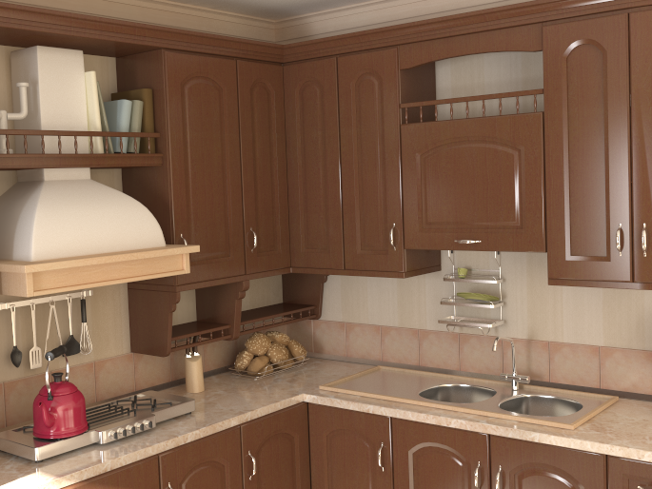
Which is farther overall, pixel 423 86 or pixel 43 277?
pixel 423 86

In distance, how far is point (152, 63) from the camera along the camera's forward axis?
129 inches

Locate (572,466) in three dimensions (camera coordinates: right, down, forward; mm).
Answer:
(803, 725, 2809)

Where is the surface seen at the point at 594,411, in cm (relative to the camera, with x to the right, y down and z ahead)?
(95, 59, 304)

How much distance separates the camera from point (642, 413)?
3.06 metres

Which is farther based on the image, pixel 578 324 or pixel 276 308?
pixel 276 308

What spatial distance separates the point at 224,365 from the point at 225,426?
83 centimetres

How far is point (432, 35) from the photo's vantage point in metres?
3.31

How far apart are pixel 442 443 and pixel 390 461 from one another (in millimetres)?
251

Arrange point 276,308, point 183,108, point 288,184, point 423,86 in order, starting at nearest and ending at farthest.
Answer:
point 183,108
point 423,86
point 288,184
point 276,308

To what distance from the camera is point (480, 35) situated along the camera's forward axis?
321cm

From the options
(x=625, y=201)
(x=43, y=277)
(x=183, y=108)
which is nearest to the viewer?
(x=43, y=277)

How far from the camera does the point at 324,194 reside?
3710 millimetres

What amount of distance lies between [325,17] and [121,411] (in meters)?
2.05

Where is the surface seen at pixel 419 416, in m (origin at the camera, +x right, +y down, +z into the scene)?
(0.34, 0.63, 3.15)

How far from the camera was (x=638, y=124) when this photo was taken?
9.45 ft

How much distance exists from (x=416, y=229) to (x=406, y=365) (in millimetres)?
746

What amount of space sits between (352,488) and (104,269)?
133 centimetres

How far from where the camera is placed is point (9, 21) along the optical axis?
105 inches

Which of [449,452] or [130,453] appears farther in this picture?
[449,452]

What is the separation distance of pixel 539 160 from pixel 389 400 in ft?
3.53

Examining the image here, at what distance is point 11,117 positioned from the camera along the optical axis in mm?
2838

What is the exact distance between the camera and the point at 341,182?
365 cm
